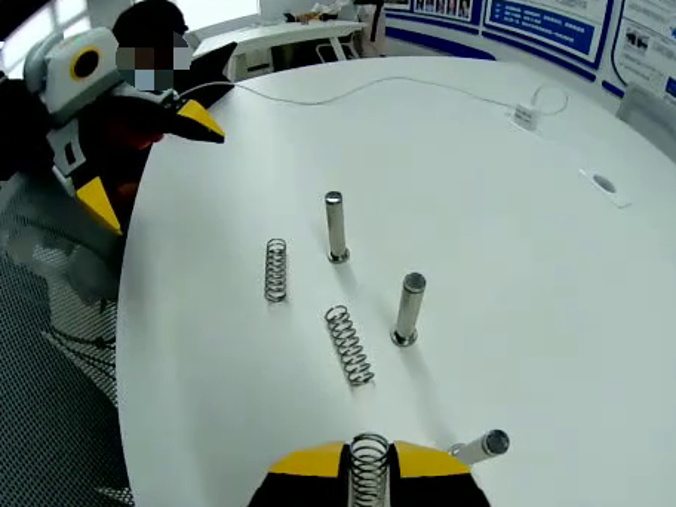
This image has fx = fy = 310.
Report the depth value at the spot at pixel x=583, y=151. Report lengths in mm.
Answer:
381 mm
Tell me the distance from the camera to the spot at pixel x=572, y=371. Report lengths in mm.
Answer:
159 mm
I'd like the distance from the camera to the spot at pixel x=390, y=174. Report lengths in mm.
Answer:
318 mm
